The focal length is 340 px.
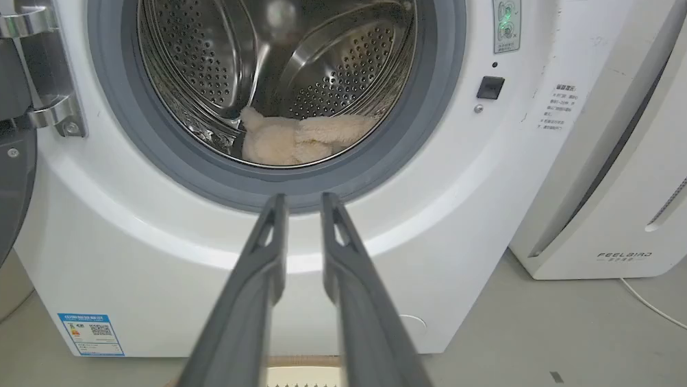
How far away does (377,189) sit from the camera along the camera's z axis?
1.321 ft

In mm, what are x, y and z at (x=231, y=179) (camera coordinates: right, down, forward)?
(-135, -17, 393)

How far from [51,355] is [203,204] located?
1.409 ft

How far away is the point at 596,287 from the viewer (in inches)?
33.60

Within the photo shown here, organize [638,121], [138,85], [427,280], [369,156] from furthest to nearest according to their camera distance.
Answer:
[638,121] → [427,280] → [369,156] → [138,85]

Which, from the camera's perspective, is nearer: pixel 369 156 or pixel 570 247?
pixel 369 156

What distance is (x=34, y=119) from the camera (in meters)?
0.255

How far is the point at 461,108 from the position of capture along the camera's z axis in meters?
0.357

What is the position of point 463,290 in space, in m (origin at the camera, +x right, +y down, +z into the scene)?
(0.171, 0.140, 0.505)

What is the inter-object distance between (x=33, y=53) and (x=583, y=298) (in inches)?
41.62

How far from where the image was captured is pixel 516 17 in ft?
1.020

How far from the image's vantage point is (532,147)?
373 millimetres

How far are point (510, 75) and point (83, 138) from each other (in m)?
0.431

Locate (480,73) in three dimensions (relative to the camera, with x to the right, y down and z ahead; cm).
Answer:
(13.3, -11.7, 33.8)

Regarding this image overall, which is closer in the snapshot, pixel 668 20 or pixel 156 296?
pixel 156 296

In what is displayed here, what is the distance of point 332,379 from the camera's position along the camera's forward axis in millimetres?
442

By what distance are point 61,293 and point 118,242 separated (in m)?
0.134

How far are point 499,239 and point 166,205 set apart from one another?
413 millimetres

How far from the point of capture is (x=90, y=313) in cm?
42.7

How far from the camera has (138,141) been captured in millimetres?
318

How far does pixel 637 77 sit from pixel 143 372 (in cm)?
94.8

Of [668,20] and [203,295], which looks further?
[668,20]

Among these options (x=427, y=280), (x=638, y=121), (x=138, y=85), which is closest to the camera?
(x=138, y=85)
